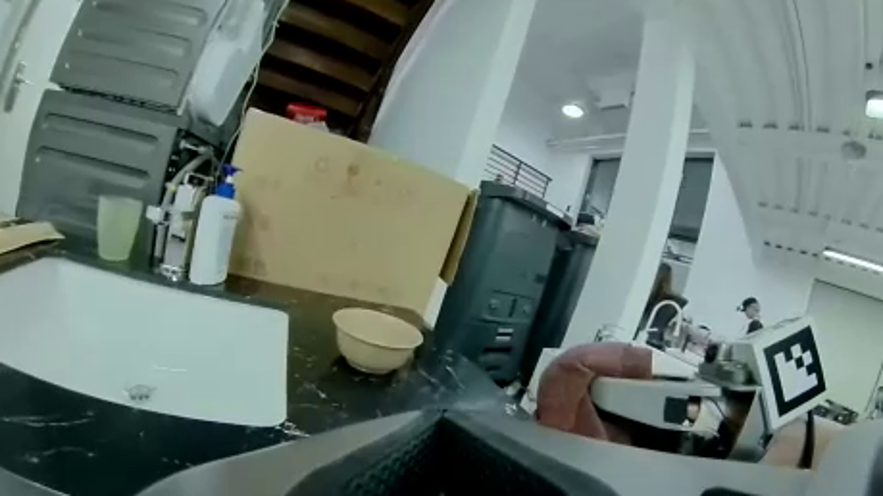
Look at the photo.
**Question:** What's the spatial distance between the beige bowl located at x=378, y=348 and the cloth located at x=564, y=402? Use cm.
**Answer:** Approximately 20.4 cm

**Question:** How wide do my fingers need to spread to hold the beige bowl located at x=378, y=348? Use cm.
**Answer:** Approximately 9.3 cm

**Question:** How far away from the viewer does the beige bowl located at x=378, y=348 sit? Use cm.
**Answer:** Approximately 32.5 cm

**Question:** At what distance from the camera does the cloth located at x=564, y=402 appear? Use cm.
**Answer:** Approximately 22.0 cm

